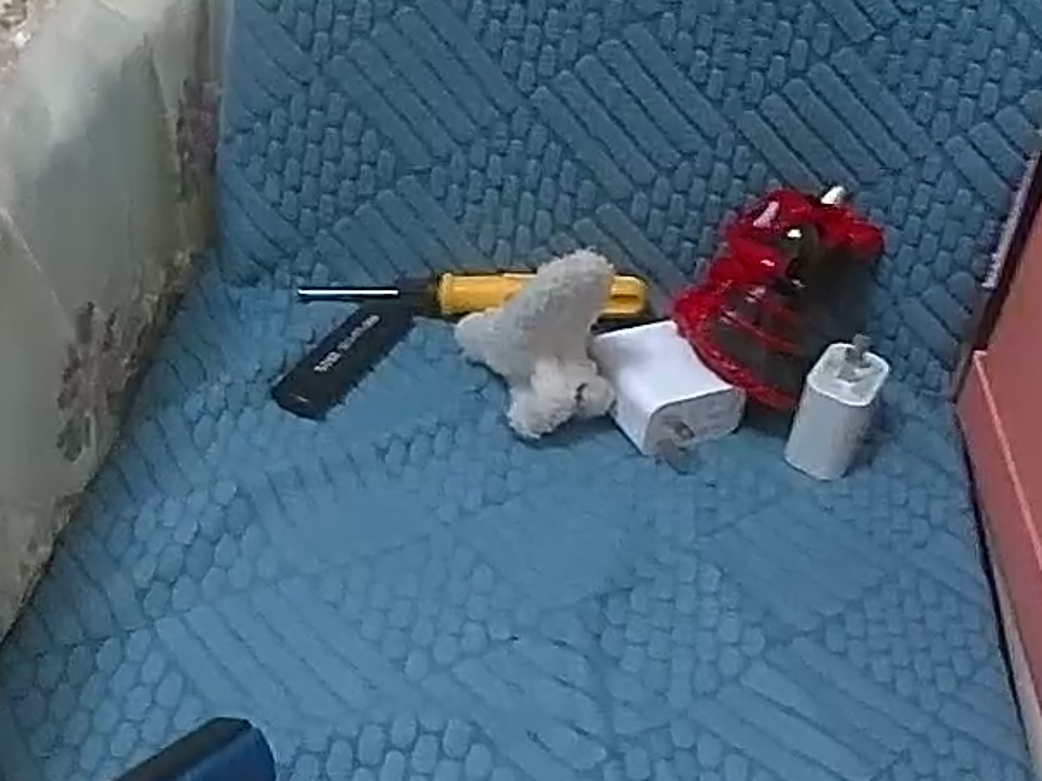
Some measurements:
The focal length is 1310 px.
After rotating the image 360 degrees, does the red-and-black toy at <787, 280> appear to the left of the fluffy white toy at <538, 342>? No.
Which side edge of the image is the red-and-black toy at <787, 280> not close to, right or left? Left.
